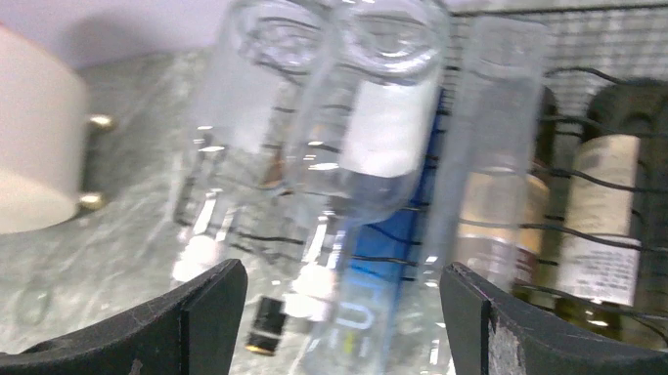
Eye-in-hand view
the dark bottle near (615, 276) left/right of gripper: Right
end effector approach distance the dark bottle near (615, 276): 6.9 centimetres
